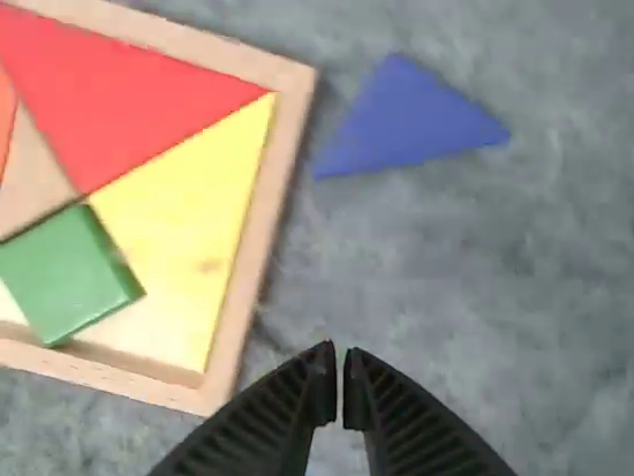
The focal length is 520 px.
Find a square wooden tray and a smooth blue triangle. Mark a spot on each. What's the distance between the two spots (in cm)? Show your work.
Square wooden tray: at (269, 220), depth ≈ 17.1 cm
Smooth blue triangle: at (405, 114), depth ≈ 16.7 cm
Gap in the image plane ≈ 5.5 cm
Depth gap = 17.1 - 16.7 = 0.4 cm
Total distance = √(gap in the image plane² + depth gap²) = √(5.5² + 0.4²) = 5.5 cm
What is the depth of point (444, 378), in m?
0.188
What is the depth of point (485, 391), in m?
0.188
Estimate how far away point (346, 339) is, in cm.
18.6
